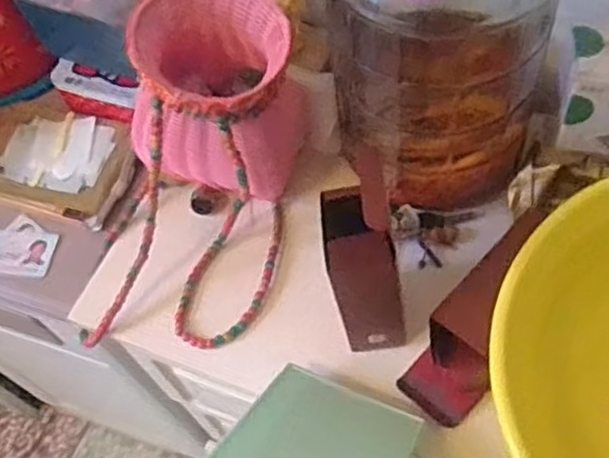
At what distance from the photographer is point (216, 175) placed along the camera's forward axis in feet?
2.421

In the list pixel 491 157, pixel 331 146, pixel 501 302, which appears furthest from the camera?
pixel 331 146

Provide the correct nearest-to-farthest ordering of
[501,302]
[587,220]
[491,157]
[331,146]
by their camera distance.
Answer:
[501,302], [587,220], [491,157], [331,146]

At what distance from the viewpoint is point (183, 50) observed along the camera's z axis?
688mm

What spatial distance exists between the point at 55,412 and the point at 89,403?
13.0cm

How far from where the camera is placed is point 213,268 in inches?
29.11

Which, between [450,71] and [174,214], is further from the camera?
[174,214]

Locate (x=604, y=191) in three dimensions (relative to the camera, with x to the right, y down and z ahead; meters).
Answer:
(0.254, -0.031, 0.594)

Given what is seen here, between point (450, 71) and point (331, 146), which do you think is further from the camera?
point (331, 146)

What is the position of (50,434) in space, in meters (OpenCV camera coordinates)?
(-0.521, 0.422, 1.473)

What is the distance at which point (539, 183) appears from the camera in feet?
2.287

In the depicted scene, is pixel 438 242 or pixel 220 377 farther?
pixel 220 377

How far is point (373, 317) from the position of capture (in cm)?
66.2

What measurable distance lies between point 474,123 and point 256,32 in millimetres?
222

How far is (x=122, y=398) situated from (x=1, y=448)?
11.20 inches

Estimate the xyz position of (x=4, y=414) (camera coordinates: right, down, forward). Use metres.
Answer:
(-0.622, 0.384, 1.493)

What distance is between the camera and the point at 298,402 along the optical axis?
59.2 cm

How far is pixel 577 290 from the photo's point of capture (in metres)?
0.614

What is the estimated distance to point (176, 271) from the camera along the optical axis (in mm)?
768

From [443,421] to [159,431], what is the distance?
3.031 feet

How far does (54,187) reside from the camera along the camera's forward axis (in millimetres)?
820

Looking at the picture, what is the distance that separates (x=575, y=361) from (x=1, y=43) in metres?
0.733

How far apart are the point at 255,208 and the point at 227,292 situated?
0.110 meters
